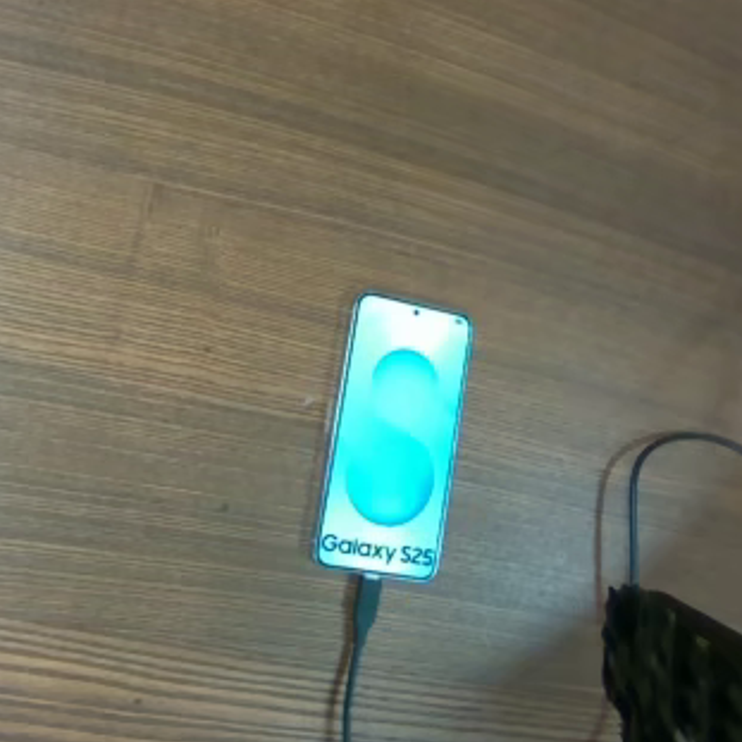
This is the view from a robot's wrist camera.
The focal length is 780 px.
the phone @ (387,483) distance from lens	41 centimeters
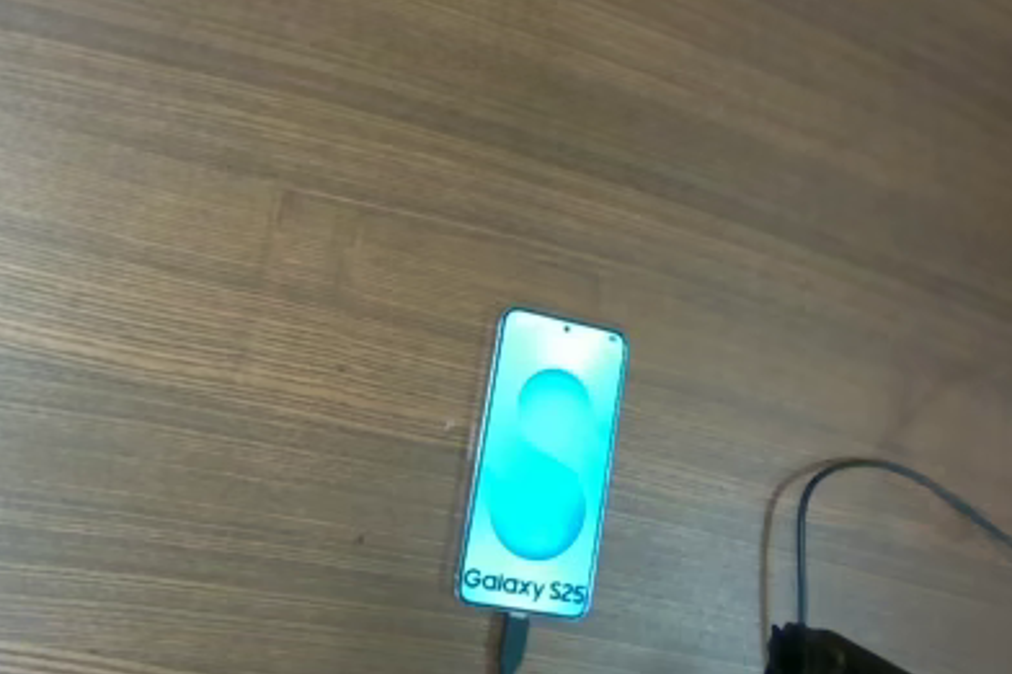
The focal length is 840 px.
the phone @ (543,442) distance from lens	42 centimeters
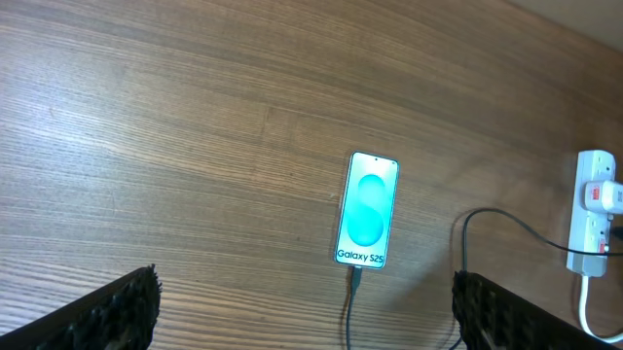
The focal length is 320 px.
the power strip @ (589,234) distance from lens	51 centimeters
